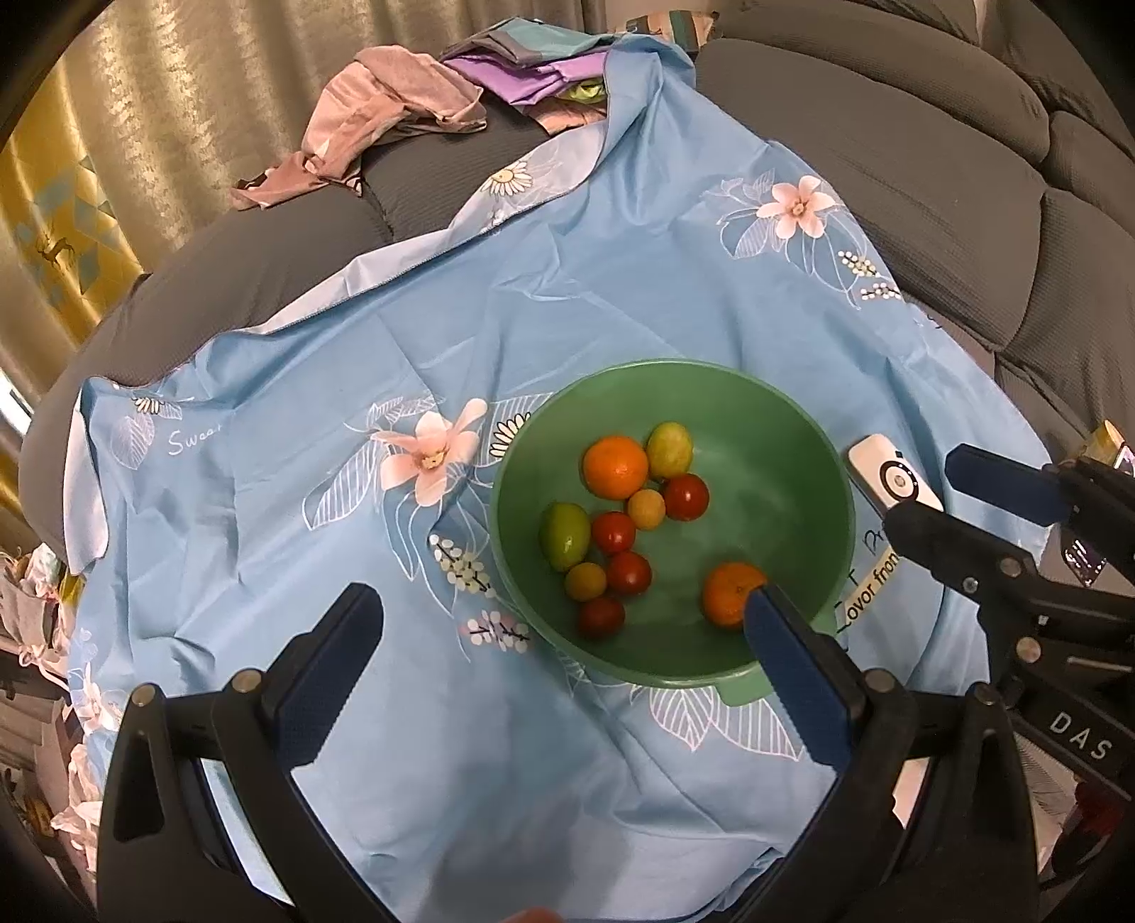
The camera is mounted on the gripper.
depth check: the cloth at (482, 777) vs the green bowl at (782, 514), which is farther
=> The green bowl
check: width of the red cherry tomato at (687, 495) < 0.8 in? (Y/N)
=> N
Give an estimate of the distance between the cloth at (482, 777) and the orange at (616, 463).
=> Approximately 8.8 in
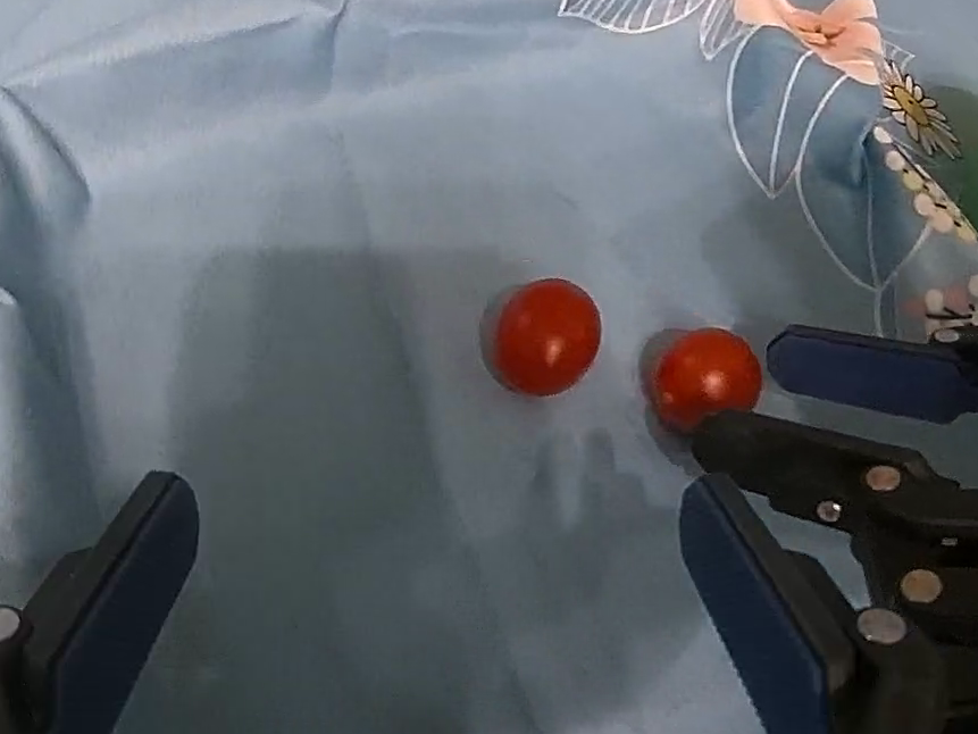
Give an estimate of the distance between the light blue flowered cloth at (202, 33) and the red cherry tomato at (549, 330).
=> Approximately 5.1 in
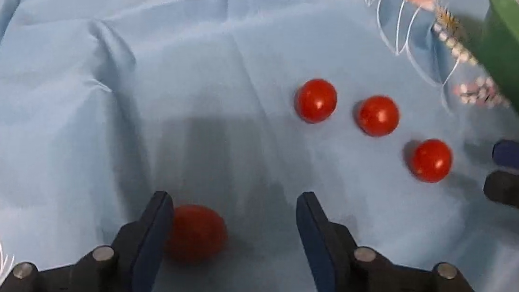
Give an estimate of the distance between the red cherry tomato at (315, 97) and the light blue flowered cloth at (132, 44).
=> Approximately 5.6 in
